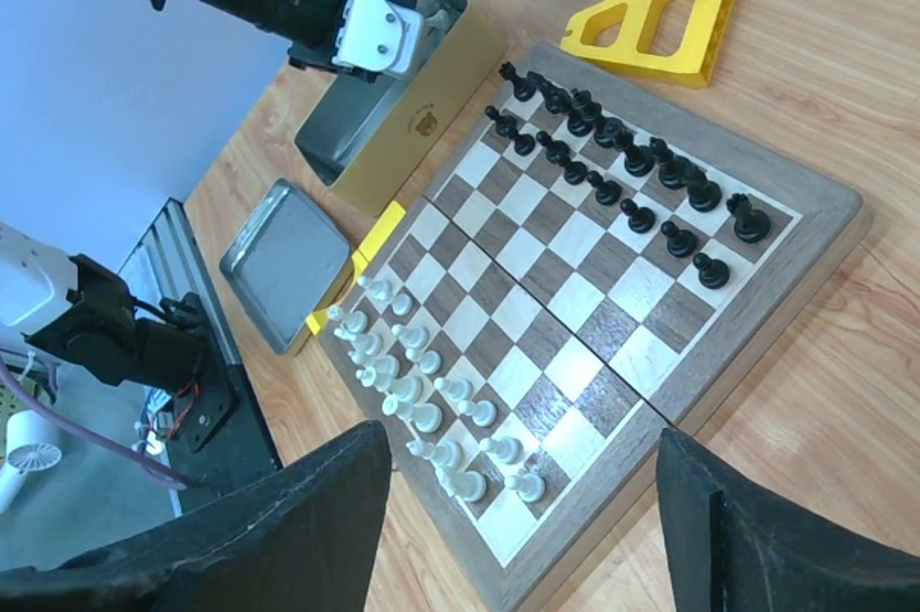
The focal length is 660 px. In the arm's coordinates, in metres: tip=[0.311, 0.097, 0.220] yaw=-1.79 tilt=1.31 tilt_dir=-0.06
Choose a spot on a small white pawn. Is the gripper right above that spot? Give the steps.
Small white pawn: at (501, 448)
Going straight down, the gripper lands at: (760, 540)
Error right in the image: about -0.134 m
Error up in the image: about 0.058 m
Image right, in the arm's axes = (cos(yaw), sin(yaw)) = (cos(-1.79), sin(-1.79)) = (-0.217, -0.976)
Image up, in the arm's axes = (-sin(yaw), cos(yaw)) = (0.976, -0.217)
Move = error right * image right + error up * image up = -0.134 * (-0.217, -0.976) + 0.058 * (0.976, -0.217) = (0.086, 0.118) m
Target = tip + move = (0.311, 0.097) + (0.086, 0.118) = (0.397, 0.215) m
Length of the move = sqrt(0.086^2 + 0.118^2) = 0.146 m
Lined up (within 0.02 m)? 0.146 >= 0.02, so no
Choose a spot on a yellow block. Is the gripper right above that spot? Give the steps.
Yellow block: at (684, 69)
Going straight down, the gripper lands at: (760, 540)
Error right in the image: about -0.005 m
Error up in the image: about 0.285 m
Image right, in the arm's axes = (cos(yaw), sin(yaw)) = (cos(-1.79), sin(-1.79)) = (-0.217, -0.976)
Image up, in the arm's axes = (-sin(yaw), cos(yaw)) = (0.976, -0.217)
Move = error right * image right + error up * image up = -0.005 * (-0.217, -0.976) + 0.285 * (0.976, -0.217) = (0.279, -0.057) m
Target = tip + move = (0.311, 0.097) + (0.279, -0.057) = (0.590, 0.040) m
Length of the move = sqrt(0.279^2 + (-0.057)^2) = 0.285 m
Lined up (within 0.02 m)? 0.285 >= 0.02, so no
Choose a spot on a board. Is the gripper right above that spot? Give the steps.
Board: at (578, 323)
Going straight down, the gripper lands at: (760, 540)
Error right in the image: about -0.083 m
Error up in the image: about 0.126 m
Image right, in the arm's axes = (cos(yaw), sin(yaw)) = (cos(-1.79), sin(-1.79)) = (-0.217, -0.976)
Image up, in the arm's axes = (-sin(yaw), cos(yaw)) = (0.976, -0.217)
Move = error right * image right + error up * image up = -0.083 * (-0.217, -0.976) + 0.126 * (0.976, -0.217) = (0.141, 0.054) m
Target = tip + move = (0.311, 0.097) + (0.141, 0.054) = (0.452, 0.151) m
Length of the move = sqrt(0.141^2 + 0.054^2) = 0.151 m
Lined up (within 0.02 m)? 0.151 >= 0.02, so no
